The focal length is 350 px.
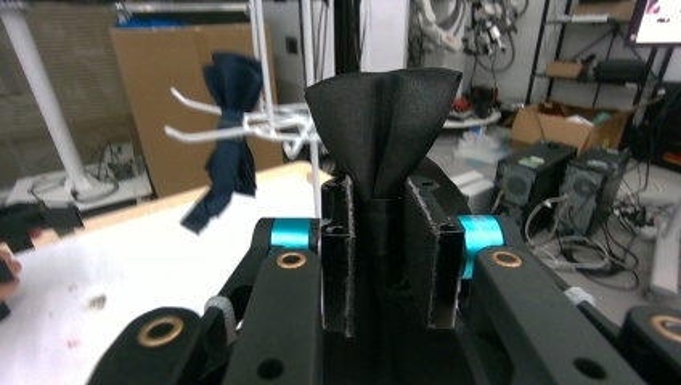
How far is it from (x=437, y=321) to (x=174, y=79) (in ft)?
6.548

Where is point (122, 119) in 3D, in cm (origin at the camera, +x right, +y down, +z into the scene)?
(-147.4, -48.6, 234.3)

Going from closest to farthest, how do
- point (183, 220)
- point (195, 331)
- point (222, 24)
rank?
point (195, 331)
point (183, 220)
point (222, 24)

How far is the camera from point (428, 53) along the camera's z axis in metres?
2.888

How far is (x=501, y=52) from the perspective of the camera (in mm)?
3052

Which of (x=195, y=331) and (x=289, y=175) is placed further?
(x=289, y=175)

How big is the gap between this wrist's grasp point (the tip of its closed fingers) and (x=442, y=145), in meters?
2.773

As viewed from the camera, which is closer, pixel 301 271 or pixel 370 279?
pixel 301 271

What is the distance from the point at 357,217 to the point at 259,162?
215.9 centimetres

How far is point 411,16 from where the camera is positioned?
8.447 ft

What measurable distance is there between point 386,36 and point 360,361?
2.441 meters

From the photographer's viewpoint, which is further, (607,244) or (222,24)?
(222,24)

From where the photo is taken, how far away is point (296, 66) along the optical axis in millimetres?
2276

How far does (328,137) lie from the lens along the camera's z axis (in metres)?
0.092

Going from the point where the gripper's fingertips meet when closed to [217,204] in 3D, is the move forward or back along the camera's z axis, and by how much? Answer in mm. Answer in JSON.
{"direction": "forward", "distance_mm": 153}

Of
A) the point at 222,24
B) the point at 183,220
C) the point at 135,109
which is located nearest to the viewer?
the point at 183,220

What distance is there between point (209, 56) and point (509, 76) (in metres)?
2.594

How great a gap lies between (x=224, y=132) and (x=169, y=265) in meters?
0.258

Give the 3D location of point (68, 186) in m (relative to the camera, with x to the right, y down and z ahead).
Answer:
(-1.587, -0.026, 2.014)

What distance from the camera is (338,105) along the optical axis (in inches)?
3.45

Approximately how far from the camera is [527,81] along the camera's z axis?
303.3 cm

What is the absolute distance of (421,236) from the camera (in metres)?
0.081

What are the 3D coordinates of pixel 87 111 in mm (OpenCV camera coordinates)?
(-1627, -513, 2222)

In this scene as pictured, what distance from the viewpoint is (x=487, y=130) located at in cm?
293.7

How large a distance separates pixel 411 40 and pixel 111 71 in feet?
6.948

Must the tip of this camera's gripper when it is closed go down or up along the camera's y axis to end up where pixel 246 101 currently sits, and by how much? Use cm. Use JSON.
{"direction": "up", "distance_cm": 7.6}

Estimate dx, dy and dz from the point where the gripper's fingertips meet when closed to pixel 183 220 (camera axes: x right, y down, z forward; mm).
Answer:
(-130, 16, 156)
